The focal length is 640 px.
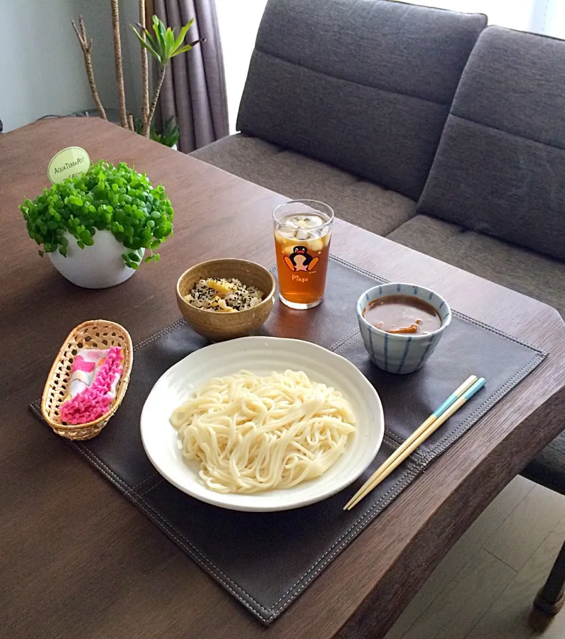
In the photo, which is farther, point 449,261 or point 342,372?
point 449,261

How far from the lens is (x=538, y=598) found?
1.30 metres

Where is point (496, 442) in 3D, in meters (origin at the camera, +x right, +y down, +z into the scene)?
(0.27, 0.16, 0.81)

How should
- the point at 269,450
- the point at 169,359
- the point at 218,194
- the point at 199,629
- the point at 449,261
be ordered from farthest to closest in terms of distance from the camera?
the point at 449,261 → the point at 218,194 → the point at 169,359 → the point at 269,450 → the point at 199,629

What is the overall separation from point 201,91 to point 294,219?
1951mm

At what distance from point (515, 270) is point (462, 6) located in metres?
1.09

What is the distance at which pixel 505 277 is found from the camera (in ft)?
5.25

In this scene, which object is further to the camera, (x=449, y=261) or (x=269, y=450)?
(x=449, y=261)

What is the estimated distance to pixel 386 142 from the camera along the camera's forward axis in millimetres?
1934

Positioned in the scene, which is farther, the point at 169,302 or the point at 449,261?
the point at 449,261

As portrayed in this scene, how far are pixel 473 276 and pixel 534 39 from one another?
34.4 inches

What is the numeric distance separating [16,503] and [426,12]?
5.57 feet

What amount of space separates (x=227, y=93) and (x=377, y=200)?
51.6 inches

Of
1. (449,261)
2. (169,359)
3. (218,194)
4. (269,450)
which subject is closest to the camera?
(269,450)

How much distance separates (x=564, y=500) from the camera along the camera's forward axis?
1594 mm

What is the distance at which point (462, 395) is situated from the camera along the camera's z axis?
861mm

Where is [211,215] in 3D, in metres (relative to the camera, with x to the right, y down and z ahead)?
(-0.14, -0.21, 1.29)

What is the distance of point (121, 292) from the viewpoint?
1099 millimetres

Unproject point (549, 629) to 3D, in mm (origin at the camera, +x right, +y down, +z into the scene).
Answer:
(557, 647, 1334)

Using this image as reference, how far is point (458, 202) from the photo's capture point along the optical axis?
1.78 meters

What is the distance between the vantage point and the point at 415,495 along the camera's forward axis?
29.4 inches

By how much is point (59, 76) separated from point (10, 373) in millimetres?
2615

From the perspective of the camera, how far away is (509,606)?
138cm
